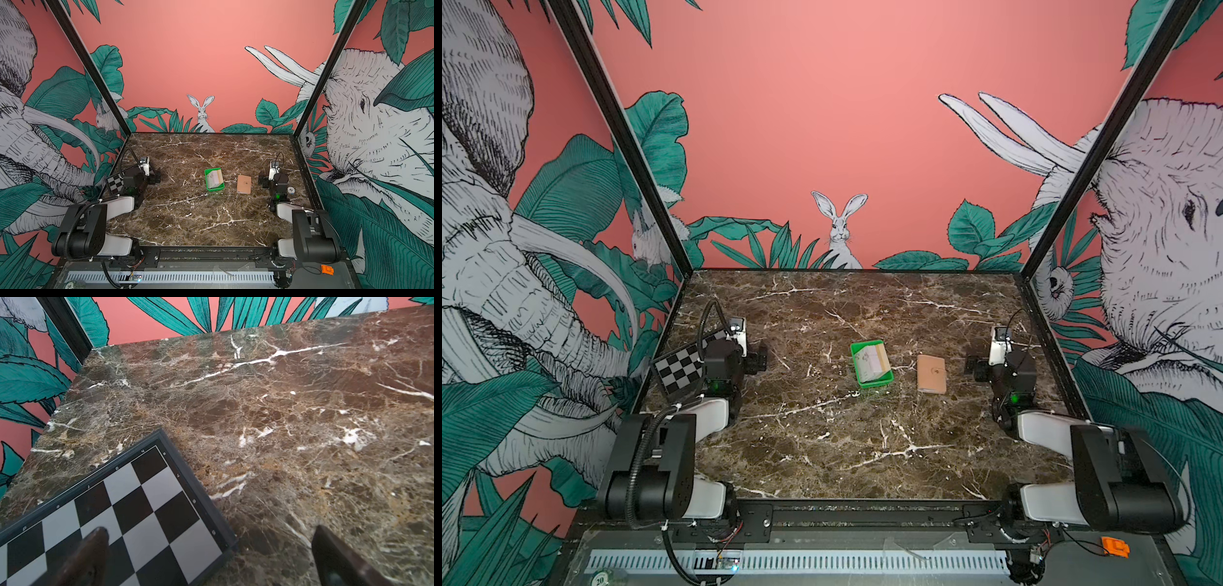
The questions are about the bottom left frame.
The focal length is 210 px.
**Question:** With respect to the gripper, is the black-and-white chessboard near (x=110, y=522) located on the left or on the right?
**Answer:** left

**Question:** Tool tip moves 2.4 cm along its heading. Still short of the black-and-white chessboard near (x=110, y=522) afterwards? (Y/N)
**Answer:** Y

